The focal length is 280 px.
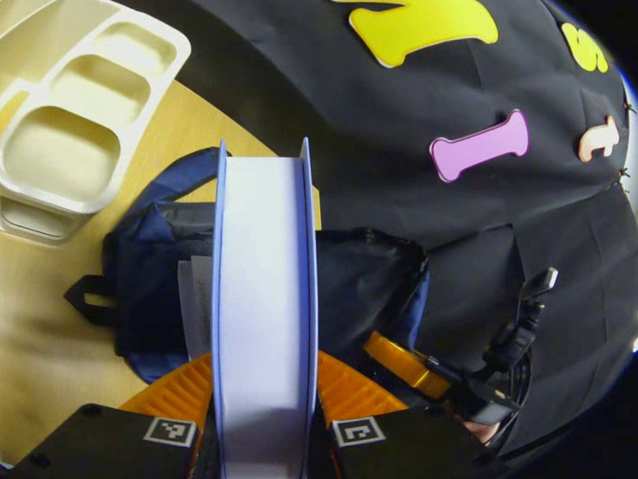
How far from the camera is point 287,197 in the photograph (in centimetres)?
12.5

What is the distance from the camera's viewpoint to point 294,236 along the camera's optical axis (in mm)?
121

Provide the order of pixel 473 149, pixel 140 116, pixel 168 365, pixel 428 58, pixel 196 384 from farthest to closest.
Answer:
pixel 473 149 → pixel 428 58 → pixel 168 365 → pixel 140 116 → pixel 196 384

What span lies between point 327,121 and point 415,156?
22.1 cm

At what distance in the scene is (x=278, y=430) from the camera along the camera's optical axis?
0.304 ft

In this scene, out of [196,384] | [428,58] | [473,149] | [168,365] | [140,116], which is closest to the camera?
[196,384]

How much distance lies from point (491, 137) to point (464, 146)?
2.95 inches

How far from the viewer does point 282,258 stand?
4.58 inches

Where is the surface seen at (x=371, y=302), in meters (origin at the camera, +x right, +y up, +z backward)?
(0.054, -0.071, -0.264)

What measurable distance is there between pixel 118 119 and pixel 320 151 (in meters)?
0.475

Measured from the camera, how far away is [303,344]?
0.354 feet

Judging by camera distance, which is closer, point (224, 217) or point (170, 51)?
point (224, 217)

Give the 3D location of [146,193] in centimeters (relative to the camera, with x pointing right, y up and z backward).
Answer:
(-22.3, 7.0, -30.4)

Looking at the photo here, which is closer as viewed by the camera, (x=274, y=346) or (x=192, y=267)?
(x=274, y=346)

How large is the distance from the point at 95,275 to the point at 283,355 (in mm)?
248

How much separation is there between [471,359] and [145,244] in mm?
1148

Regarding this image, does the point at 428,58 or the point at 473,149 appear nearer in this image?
the point at 428,58

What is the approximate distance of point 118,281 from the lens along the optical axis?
0.231 metres

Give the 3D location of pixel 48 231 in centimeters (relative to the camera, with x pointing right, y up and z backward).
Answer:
(-27.5, 0.9, -17.9)

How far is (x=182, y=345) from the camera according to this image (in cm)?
30.0

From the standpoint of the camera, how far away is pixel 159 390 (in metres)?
0.085

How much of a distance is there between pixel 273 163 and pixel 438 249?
28.35 inches

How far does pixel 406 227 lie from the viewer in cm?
70.7
